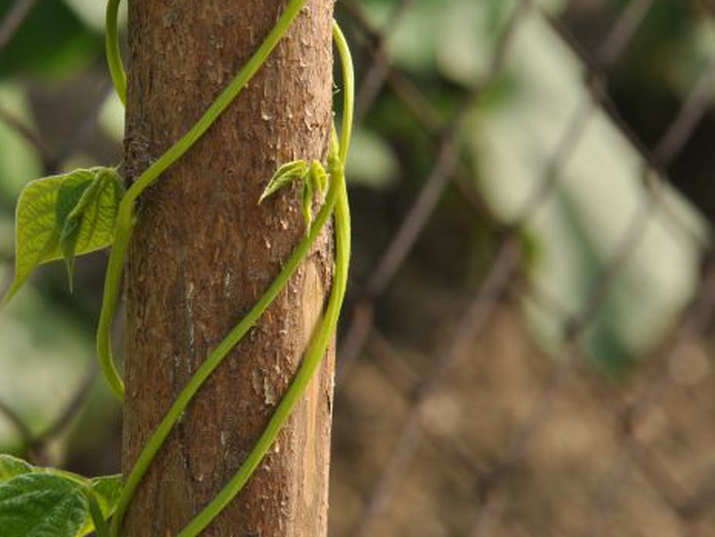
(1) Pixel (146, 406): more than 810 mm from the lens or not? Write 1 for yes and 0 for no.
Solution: 0
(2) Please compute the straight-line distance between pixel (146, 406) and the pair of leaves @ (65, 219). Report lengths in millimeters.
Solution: 41
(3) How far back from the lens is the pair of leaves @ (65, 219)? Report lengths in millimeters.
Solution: 415
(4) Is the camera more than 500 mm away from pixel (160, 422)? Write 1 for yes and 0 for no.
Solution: 0
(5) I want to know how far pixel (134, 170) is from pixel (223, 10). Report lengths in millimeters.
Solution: 36
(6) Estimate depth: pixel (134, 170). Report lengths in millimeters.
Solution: 403
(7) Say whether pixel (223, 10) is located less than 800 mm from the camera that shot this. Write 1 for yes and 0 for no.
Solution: 1
